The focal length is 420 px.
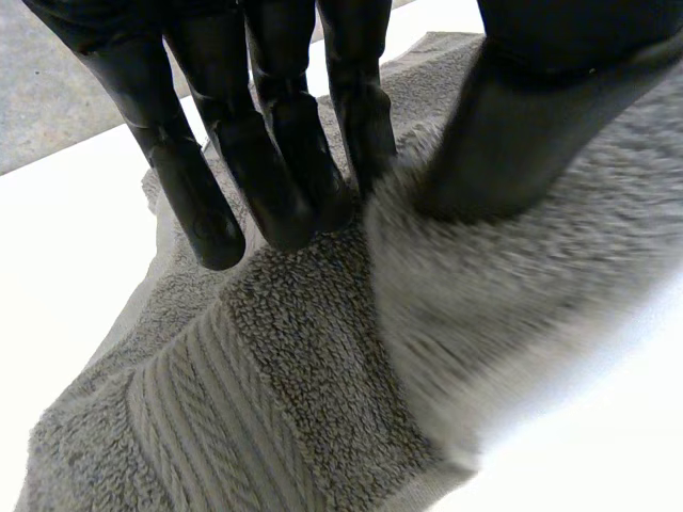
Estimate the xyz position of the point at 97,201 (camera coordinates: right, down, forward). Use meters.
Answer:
(-0.212, -0.051, 0.359)

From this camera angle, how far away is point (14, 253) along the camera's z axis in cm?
31.5

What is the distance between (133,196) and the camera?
13.75 inches

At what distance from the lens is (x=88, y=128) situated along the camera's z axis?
547mm

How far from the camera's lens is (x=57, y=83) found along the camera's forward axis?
0.510 metres

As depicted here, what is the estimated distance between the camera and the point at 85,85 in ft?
1.736

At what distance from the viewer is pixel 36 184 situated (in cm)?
44.5

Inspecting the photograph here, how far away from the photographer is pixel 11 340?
0.226 m

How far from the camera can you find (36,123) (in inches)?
20.13

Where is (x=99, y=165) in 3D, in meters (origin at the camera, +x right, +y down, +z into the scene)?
(-0.257, -0.099, 0.439)

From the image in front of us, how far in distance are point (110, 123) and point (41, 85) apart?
0.271 ft

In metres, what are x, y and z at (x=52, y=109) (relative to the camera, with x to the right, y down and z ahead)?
(-0.361, -0.187, 0.516)

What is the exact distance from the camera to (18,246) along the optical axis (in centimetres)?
32.2
